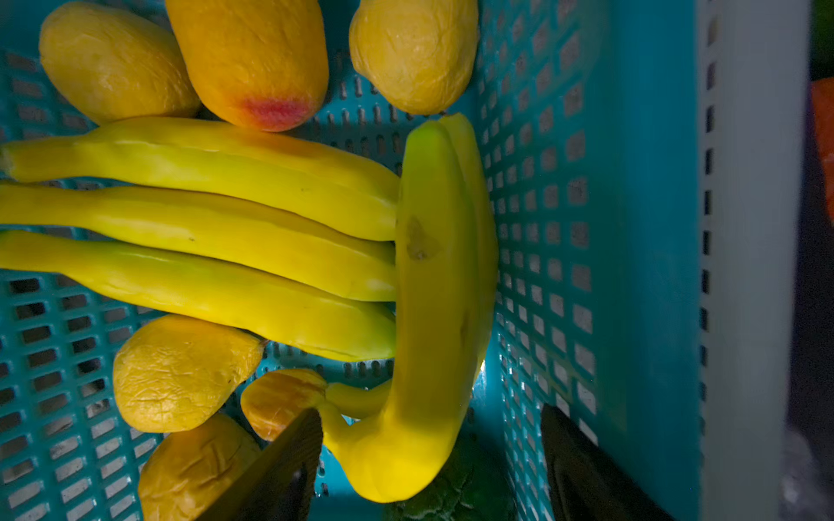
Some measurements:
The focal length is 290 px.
range to the single banana @ (433, 293): 9.0 centimeters
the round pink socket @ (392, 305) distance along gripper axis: no round pink socket in view
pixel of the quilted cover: quilted cover not found
